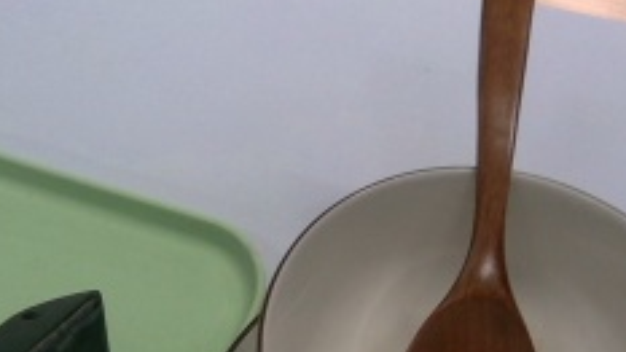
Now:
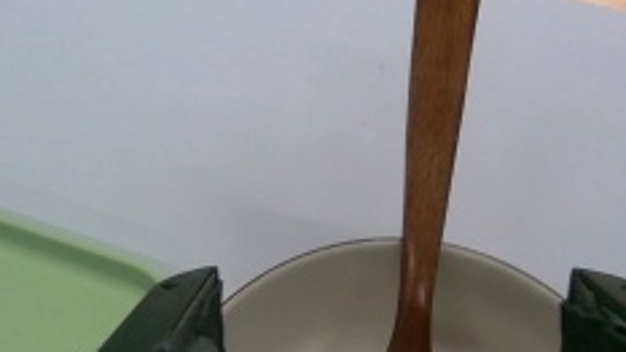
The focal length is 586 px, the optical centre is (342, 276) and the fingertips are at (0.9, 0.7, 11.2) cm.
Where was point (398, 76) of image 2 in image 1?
[448, 75]
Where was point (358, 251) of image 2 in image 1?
[435, 177]
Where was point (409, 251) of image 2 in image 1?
[484, 173]
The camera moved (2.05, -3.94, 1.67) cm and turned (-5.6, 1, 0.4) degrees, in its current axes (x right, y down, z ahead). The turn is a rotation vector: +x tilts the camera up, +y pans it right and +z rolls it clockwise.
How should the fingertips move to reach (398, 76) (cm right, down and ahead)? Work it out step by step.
Same point in image 1: (448, 75)
Lens distortion: small
Corrected for the turn = (448, 75) rotated by (5.6, -1, -0.4) degrees = (440, 9)
Shift in y = 9 - 76 = -67 px
Pixels from centre = 9 - 276 = -267 px
Depth = (focal length × move down - pixels from centre × move ahead) / shift = (586 × (-3.94) - (-267) × 1.67) / (-67) = (-2308.84 - (-445.89)) / (-67) = -1862.95 / (-67) = 27.8 cm
Right of the camera = (x - centre x) × depth / focal length = (398 - 342) × 27.8 / 586 = 2.7 cm
Down from the camera = (y - centre y) × depth / focal length = (76 - 276) × 27.8 / 586 = -9.5 cm
Offset = (right, down, depth) - fingertips = (2.7, -9.5, 27.8) - (0.9, 0.7, 11.2) = (1.8, -10.2, 16.6) cm
Between the fingers? no
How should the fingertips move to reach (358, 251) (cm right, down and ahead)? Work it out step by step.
Same point in image 1: (435, 177)
Lens distortion: small
Corrected for the turn = (435, 177) rotated by (5.6, -1, -0.4) degrees = (426, 117)
Shift in y = 117 - 251 = -134 px
Pixels from centre = 117 - 276 = -159 px
Depth = (focal length × move down - pixels from centre × move ahead) / shift = (586 × (-3.94) - (-159) × 1.67) / (-134) = (-2308.84 - (-265.53)) / (-134) = -2043.31 / (-134) = 15.2 cm
Right of the camera = (x - centre x) × depth / focal length = (358 - 342) × 15.2 / 586 = 0.4 cm
Down from the camera = (y - centre y) × depth / focal length = (251 - 276) × 15.2 / 586 = -0.6 cm
Offset = (right, down, depth) - fingertips = (0.4, -0.6, 15.2) - (0.9, 0.7, 11.2) = (-0.5, -1.3, 4.0) cm
Between the fingers? no
